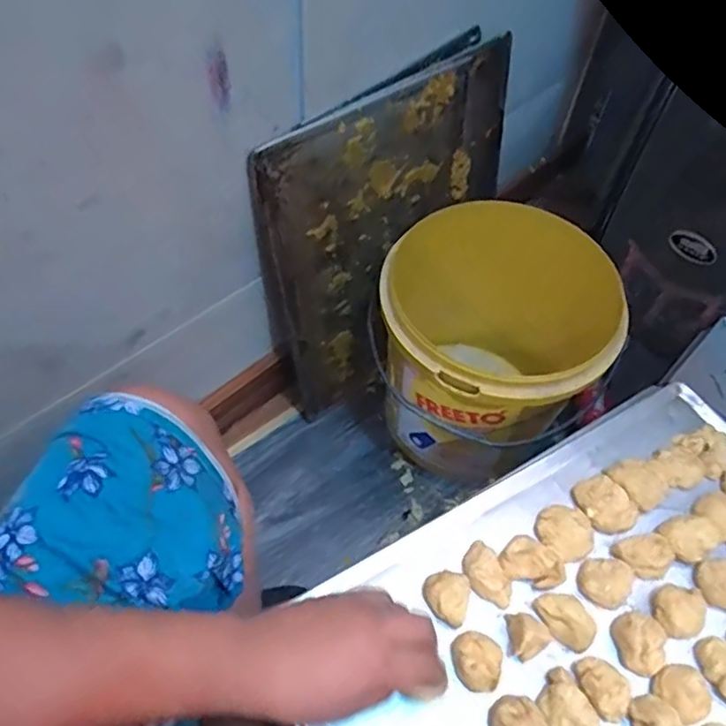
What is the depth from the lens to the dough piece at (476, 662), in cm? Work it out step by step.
Edges: (475, 631), (475, 692)
True size across the line of sight ≈ 4.4 cm
Apparent size = 692 - 631 = 61 px
Focal length ≈ 600 px
Distance = focal length * true size / apparent size = 600 * 4.4 / 61 = 43.3 cm
